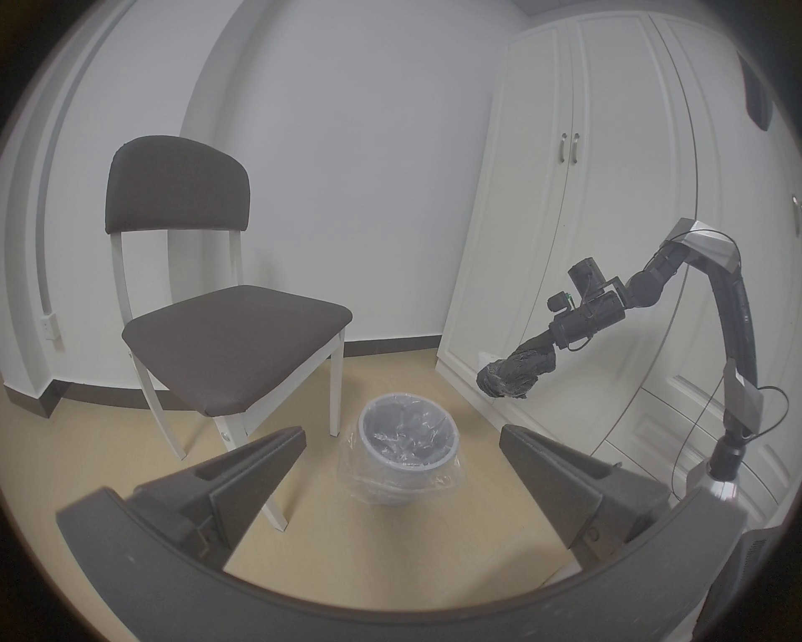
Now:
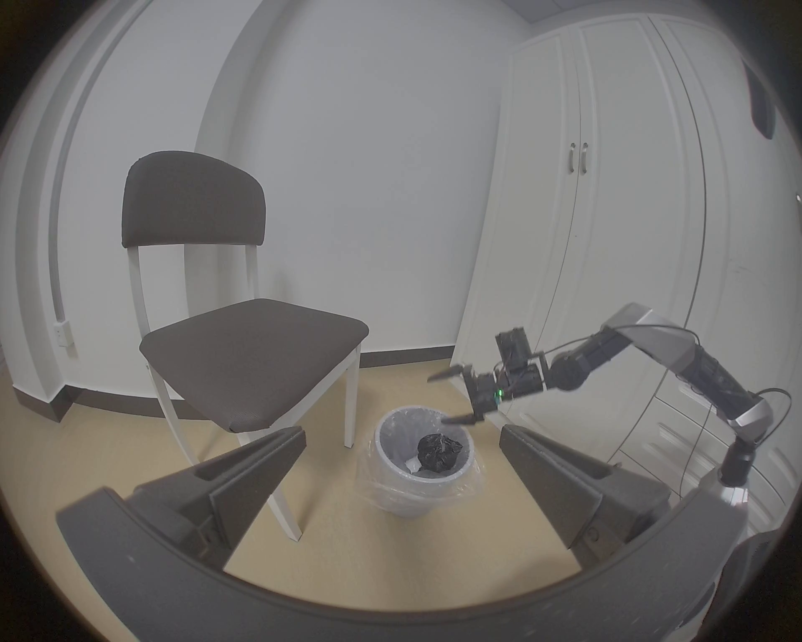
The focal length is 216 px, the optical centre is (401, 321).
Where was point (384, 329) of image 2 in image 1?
[368, 318]
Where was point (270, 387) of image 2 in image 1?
[248, 370]
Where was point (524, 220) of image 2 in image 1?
[513, 210]
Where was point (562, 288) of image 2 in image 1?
[549, 279]
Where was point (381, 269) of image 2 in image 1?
[368, 257]
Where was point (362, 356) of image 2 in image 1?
[347, 345]
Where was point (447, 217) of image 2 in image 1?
[435, 206]
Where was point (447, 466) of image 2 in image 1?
[430, 455]
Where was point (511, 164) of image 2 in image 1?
[502, 154]
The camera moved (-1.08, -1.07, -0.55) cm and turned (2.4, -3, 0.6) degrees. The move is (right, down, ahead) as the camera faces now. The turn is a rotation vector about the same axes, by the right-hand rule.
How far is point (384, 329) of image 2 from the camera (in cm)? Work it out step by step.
In image 1: (368, 318)
Lens distortion: small
With the camera's turn undone = (368, 318) rotated by (-2.4, 3, -0.6) degrees = (380, 327)
Parallax in x = 380 − 384 = -4 px, too small to triangulate
Estimated depth ≈ 107.8 cm
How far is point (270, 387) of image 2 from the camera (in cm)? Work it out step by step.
In image 1: (248, 370)
Lens distortion: too large to triangulate
Estimated depth ≈ 24.5 cm
